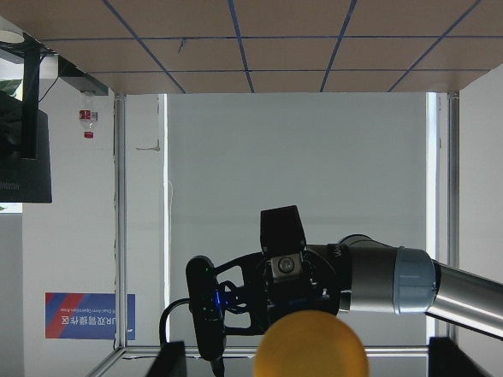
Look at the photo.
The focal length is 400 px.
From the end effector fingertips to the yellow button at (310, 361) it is 2.7 centimetres.
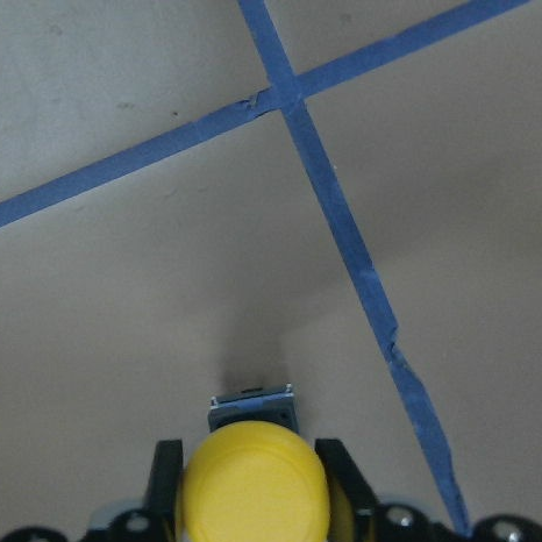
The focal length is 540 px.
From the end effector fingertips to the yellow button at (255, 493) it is 1.5 centimetres.
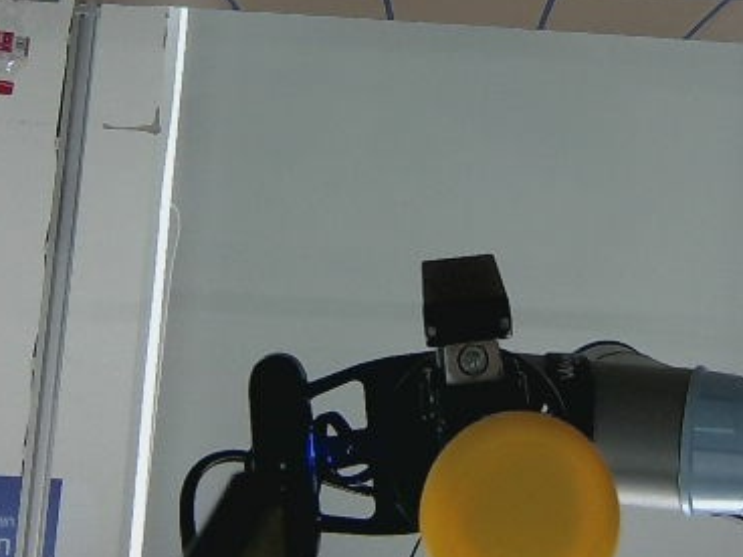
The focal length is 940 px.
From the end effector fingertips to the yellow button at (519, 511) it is 2.9 centimetres.
